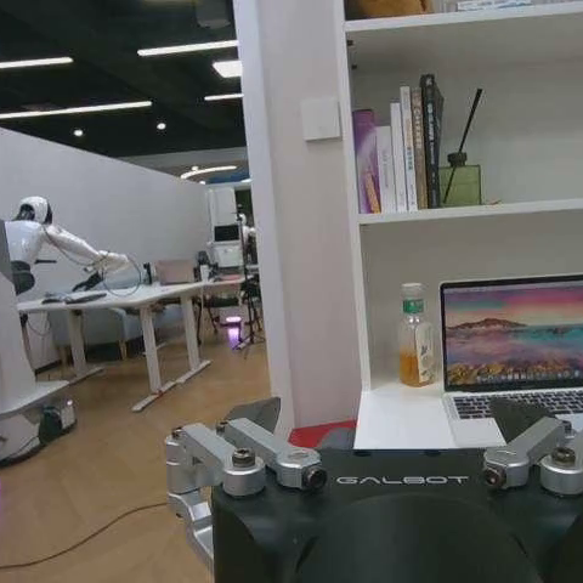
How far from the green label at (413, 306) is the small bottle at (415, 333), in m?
0.053
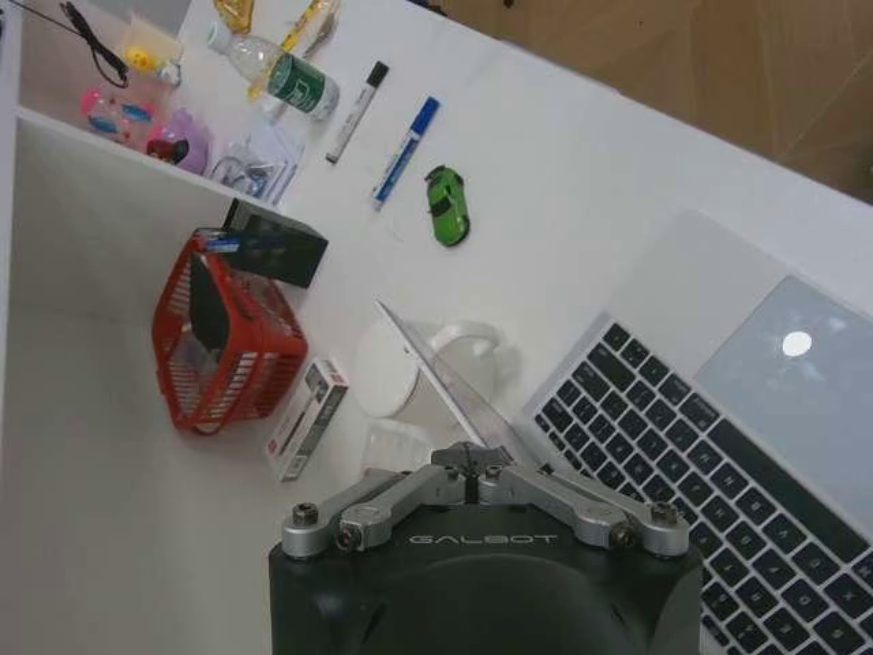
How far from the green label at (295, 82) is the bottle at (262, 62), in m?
0.047
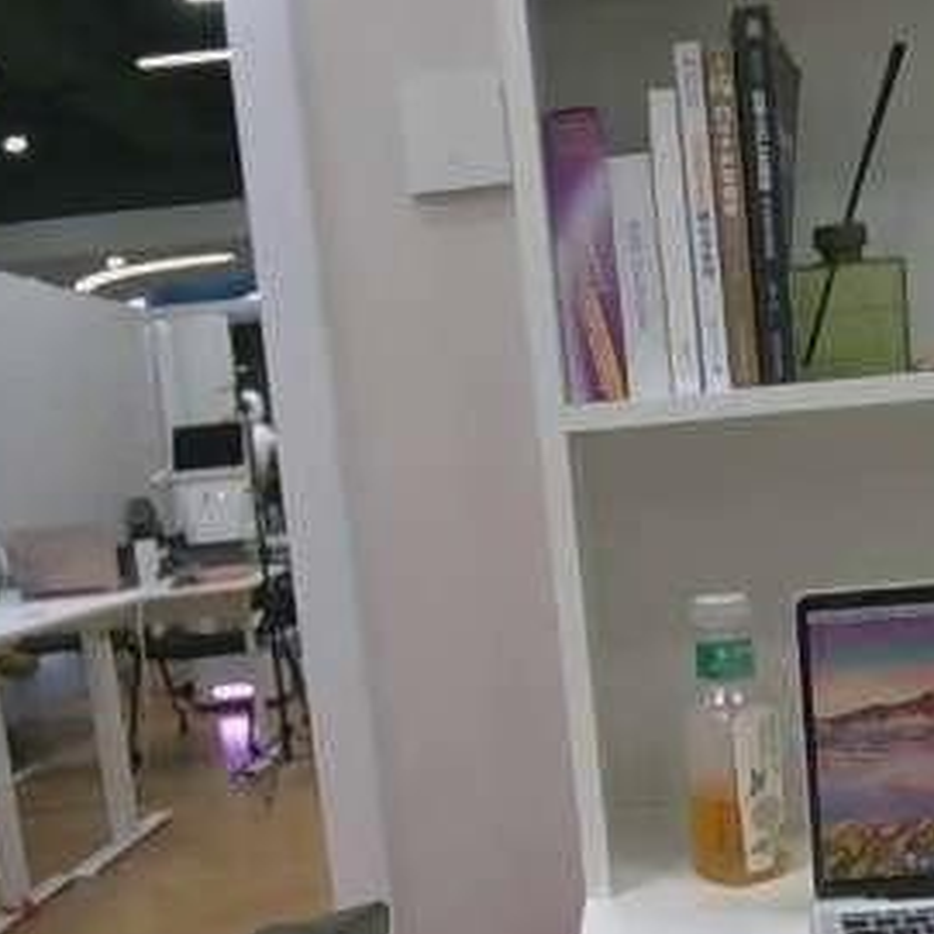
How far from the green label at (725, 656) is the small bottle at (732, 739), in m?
0.058
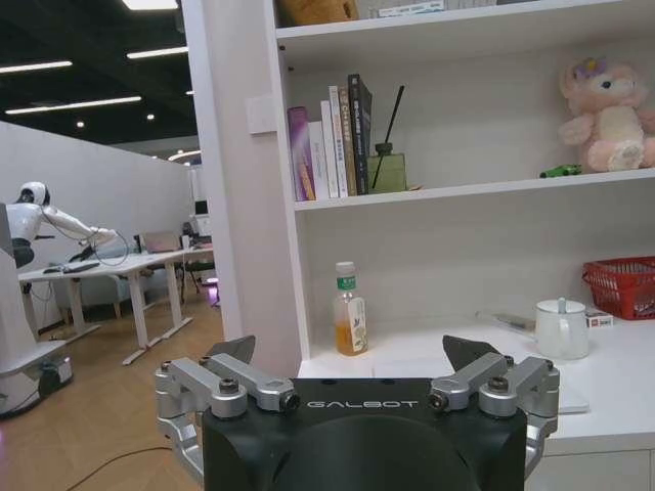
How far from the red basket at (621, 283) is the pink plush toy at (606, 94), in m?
0.434
